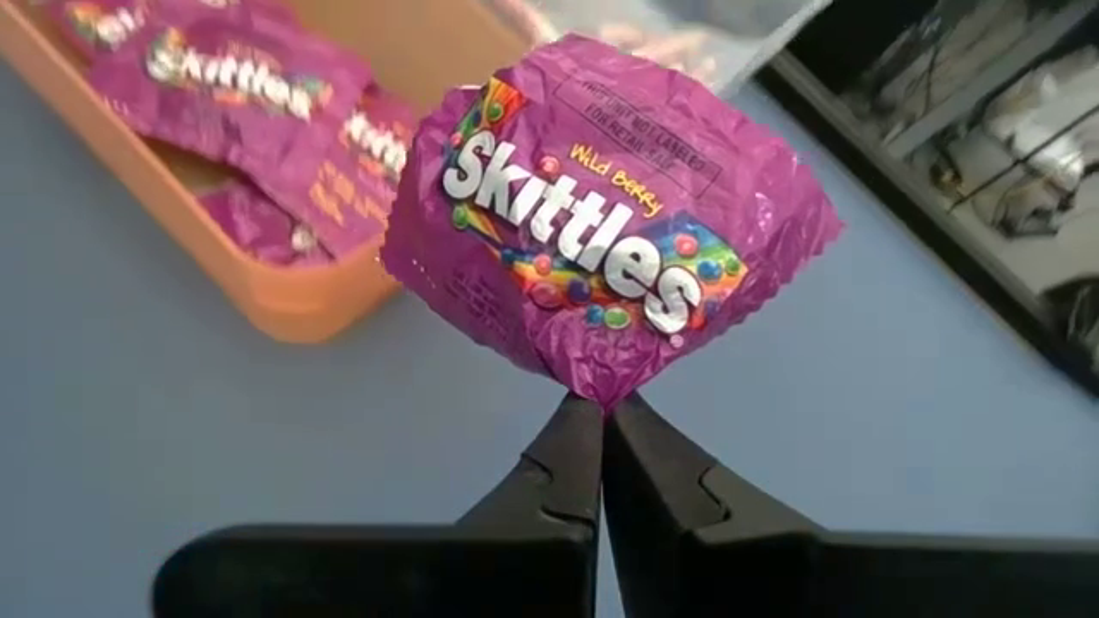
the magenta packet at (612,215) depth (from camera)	10.0 cm
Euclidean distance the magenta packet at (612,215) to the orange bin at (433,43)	16.3 cm
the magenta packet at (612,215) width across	7.3 cm
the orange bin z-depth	22.3 cm
